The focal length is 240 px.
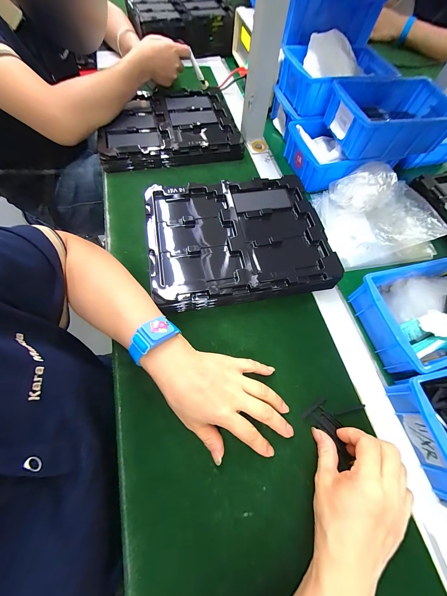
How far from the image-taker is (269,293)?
350 millimetres

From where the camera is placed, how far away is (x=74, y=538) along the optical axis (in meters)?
0.202

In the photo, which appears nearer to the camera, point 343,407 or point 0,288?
point 0,288

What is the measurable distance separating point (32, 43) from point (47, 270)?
2.176 ft

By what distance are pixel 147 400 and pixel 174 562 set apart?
0.153 metres

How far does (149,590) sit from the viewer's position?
8.76 inches

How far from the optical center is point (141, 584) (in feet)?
0.734

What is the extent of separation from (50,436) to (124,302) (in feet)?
0.459

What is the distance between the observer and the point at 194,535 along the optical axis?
24.3cm

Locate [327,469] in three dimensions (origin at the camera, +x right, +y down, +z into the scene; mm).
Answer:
(107, 177, 244)

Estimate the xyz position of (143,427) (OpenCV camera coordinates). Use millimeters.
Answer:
(-95, 154, 282)

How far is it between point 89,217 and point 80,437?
0.673 metres

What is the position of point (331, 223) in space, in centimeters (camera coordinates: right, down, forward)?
(19.6, -13.5, 43.1)

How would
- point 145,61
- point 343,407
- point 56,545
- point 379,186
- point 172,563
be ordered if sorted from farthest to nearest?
point 145,61, point 379,186, point 343,407, point 172,563, point 56,545

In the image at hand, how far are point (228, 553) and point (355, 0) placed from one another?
2.841 feet

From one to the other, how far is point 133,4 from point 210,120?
51.7cm

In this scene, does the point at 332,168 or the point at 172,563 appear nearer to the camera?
the point at 172,563

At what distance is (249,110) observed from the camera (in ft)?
1.517

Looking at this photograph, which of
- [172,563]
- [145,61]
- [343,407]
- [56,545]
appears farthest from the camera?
[145,61]

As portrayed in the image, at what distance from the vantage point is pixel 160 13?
64.0cm

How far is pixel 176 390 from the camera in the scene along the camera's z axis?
0.816 ft

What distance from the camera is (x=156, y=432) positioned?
0.282 meters

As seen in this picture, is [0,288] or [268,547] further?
[268,547]
